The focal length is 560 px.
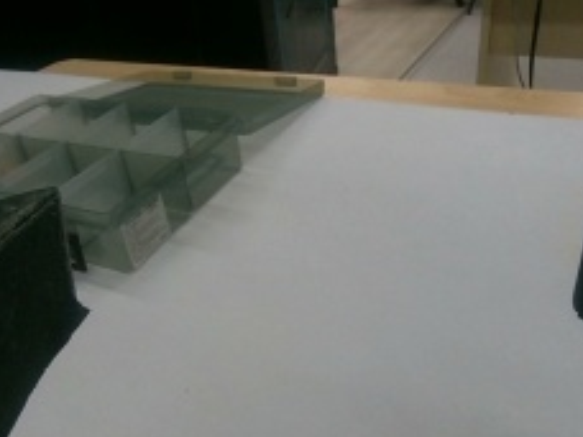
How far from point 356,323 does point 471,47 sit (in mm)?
2690

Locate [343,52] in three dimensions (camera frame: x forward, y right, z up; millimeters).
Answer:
(2844, 266, 848)

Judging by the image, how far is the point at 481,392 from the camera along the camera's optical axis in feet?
0.71

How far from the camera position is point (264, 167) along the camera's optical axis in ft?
1.30

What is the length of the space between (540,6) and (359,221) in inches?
53.89

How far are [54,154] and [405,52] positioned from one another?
2580mm

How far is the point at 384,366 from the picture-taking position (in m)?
0.23

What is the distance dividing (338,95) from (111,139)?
0.679 feet

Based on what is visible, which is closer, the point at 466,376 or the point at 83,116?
the point at 466,376

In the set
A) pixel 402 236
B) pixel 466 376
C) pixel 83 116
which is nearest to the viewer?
pixel 466 376

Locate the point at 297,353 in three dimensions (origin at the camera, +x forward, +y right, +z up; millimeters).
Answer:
(245, 3, -60)

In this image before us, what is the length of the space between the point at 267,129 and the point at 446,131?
141 mm

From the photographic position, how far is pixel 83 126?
0.42 meters

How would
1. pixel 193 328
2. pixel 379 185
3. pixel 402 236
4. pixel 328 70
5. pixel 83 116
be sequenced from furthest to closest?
pixel 328 70, pixel 83 116, pixel 379 185, pixel 402 236, pixel 193 328

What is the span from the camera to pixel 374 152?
39.4cm

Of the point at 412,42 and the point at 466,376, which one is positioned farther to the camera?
the point at 412,42

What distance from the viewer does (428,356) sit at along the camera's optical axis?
0.23m

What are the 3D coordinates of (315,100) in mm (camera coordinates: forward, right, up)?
(489, 21, 103)

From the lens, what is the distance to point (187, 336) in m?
0.26

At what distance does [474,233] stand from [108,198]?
0.22m

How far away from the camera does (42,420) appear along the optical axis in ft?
0.75

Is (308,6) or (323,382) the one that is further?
(308,6)

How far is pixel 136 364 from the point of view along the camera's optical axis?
250 mm
